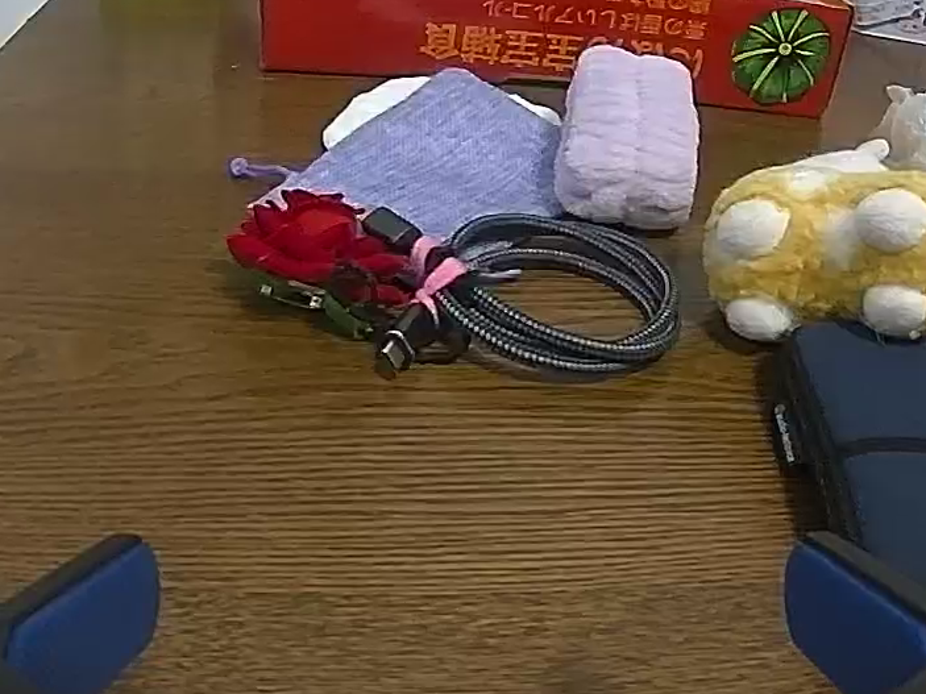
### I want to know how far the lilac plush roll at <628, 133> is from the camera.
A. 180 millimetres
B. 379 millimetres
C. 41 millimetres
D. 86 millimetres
B.

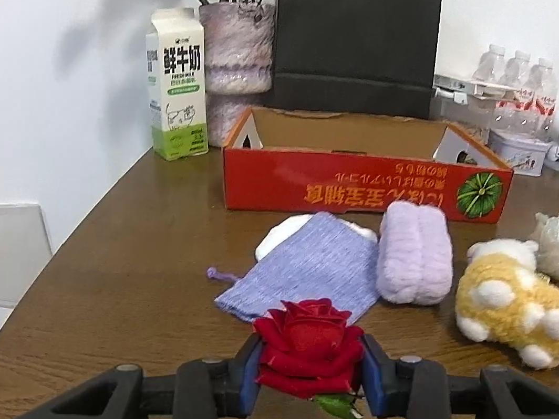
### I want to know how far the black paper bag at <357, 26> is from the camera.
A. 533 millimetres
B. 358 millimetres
A.

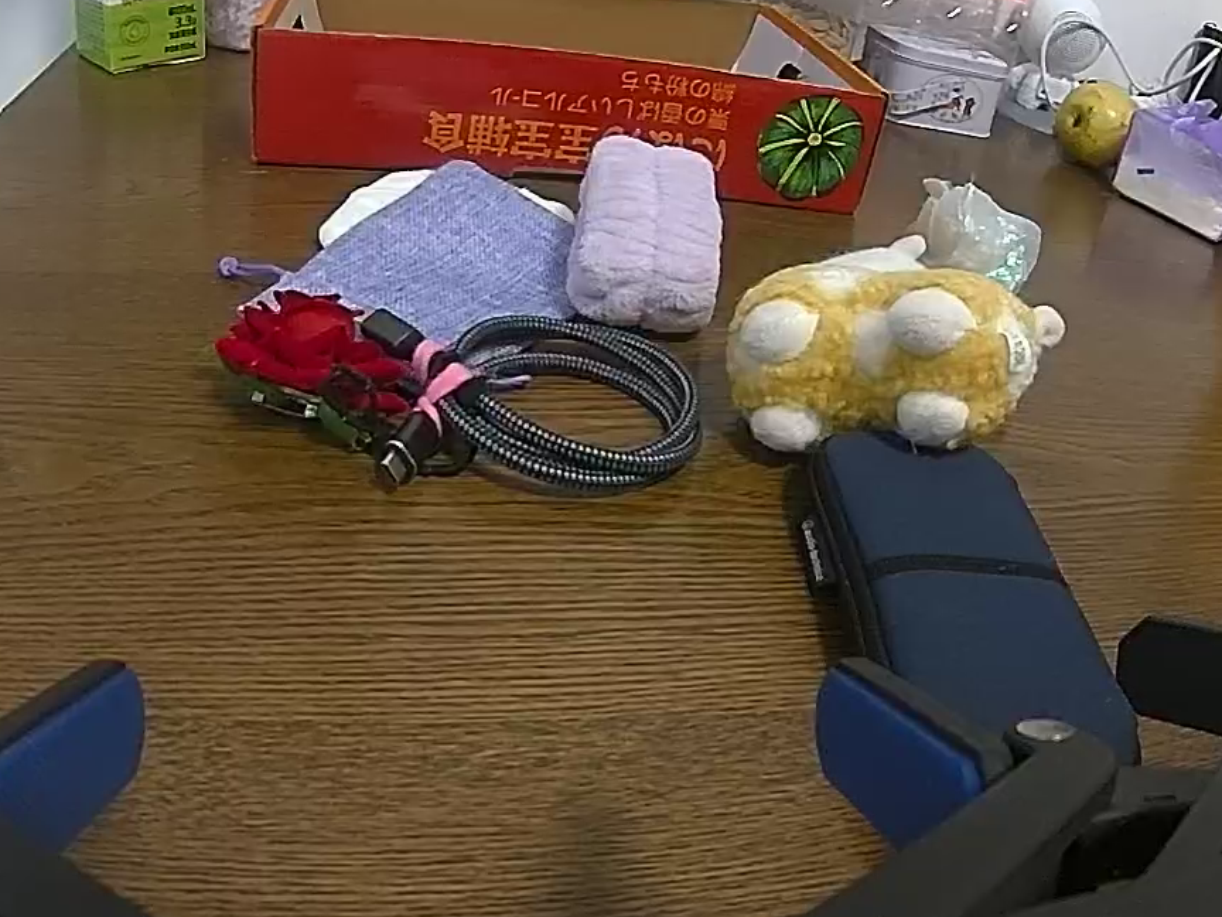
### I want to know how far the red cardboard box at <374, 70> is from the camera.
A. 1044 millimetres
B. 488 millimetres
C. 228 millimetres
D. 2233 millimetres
B.

